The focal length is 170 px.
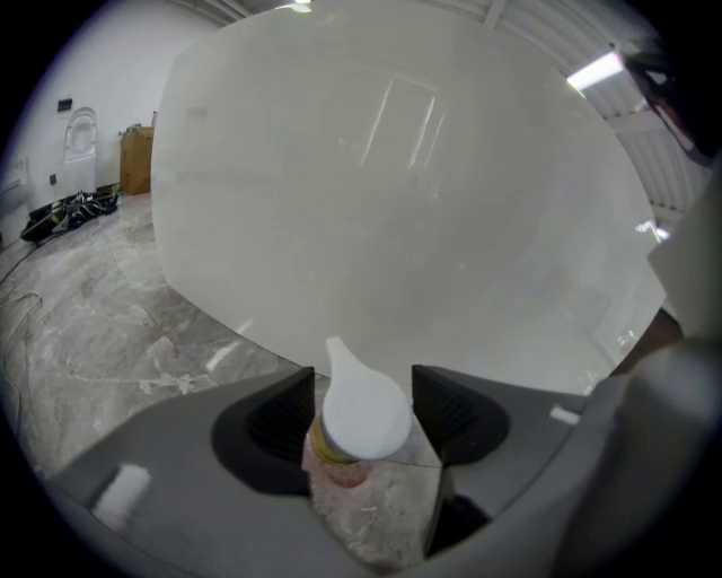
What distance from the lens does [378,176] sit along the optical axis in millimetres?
480

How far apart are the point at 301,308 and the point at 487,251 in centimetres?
73.0

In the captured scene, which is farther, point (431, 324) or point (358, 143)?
point (431, 324)

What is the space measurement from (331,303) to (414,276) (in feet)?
1.054

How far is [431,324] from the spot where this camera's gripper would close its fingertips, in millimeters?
589

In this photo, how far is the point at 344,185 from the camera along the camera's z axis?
494 millimetres

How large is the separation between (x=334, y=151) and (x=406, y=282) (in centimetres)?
50.5

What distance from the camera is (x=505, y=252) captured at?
515 mm

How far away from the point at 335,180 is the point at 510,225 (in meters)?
0.627

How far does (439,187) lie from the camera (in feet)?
1.548

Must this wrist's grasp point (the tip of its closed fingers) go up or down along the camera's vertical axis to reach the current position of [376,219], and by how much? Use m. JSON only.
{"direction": "up", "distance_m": 0.278}

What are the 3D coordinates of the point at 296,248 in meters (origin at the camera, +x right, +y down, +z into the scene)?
(-0.245, -0.141, 0.567)

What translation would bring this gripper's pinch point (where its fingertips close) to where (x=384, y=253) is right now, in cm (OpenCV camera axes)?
(5.5, -17.3, 45.3)

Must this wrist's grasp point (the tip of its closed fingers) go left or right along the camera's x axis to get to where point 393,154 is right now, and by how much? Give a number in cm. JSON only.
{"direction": "right", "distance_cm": 7.9}

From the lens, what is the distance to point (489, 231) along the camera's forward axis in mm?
499

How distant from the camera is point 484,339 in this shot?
0.641 metres

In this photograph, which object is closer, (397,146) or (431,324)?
(397,146)

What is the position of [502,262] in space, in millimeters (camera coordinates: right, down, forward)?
(510, -99, 529)

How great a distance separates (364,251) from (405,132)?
415 mm

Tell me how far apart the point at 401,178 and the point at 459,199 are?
7.94 inches

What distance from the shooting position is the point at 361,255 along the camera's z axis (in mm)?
573

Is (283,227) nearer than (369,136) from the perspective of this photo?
No

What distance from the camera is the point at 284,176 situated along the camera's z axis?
492 mm

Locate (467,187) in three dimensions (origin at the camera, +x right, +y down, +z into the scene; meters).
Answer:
(0.331, -0.328, 0.456)

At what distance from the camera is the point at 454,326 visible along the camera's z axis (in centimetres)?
63.3
